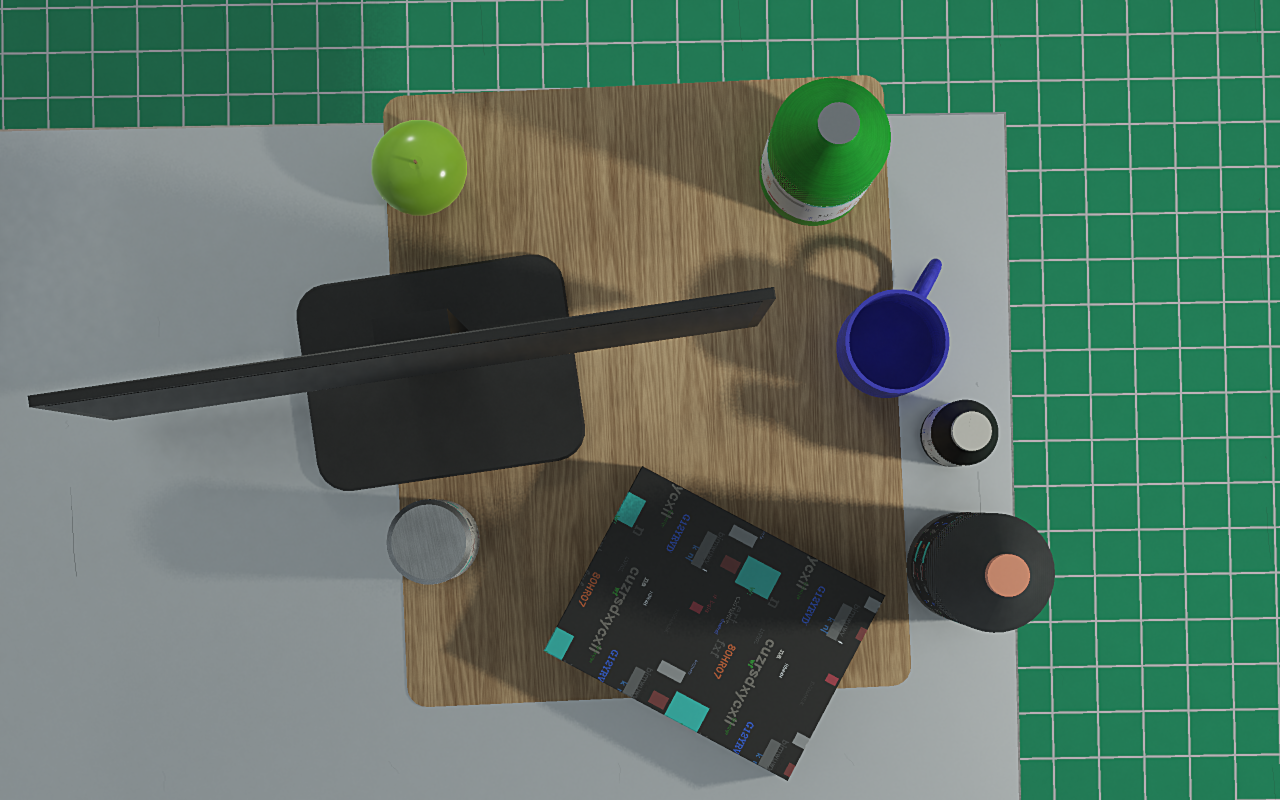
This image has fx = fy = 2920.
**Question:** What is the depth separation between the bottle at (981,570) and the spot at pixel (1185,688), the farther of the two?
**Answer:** About 1.01 m.

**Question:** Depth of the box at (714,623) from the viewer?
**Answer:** The camera is 2.32 m from the box at (714,623).

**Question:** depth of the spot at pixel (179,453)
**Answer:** Approximately 2.38 m.

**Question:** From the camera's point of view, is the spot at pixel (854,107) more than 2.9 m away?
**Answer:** nope

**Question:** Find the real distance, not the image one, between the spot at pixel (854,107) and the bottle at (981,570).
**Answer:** 0.35 m or so.

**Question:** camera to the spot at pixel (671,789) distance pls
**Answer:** Maybe 2.37 m.

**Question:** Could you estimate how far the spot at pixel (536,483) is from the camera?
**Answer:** That's 2.38 m.

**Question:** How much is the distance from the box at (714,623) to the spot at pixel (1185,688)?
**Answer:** Looks like 0.96 m.

